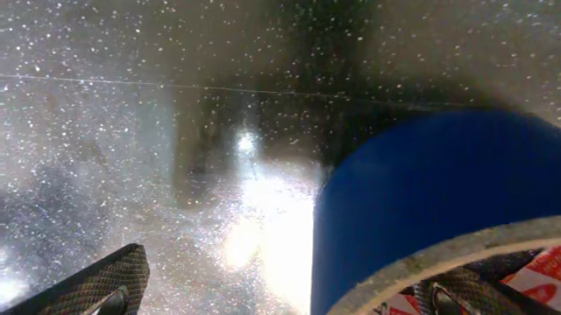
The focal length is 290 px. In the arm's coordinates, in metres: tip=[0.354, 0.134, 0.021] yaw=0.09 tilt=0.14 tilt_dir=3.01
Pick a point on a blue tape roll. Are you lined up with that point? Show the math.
Blue tape roll: pixel (390, 209)
Going straight down, the gripper lands at: (285, 218)
Gap right in the image: about 0.026 m
Gap up in the image: about 0.035 m
Image right, in the arm's axes = (cos(yaw), sin(yaw)) = (cos(0.09), sin(0.09)) = (0.996, 0.090)
Image up, in the arm's axes = (-sin(yaw), cos(yaw)) = (-0.090, 0.996)
Move = gap right * image right + gap up * image up = 0.026 * (0.996, 0.090) + 0.035 * (-0.090, 0.996) = (0.023, 0.037) m
New position = tip + move = (0.354, 0.134) + (0.023, 0.037) = (0.377, 0.171) m
Length of the move = sqrt(0.023^2 + 0.037^2) = 0.044 m
Lined up (within 0.02 m)? 0.044 >= 0.02, so no
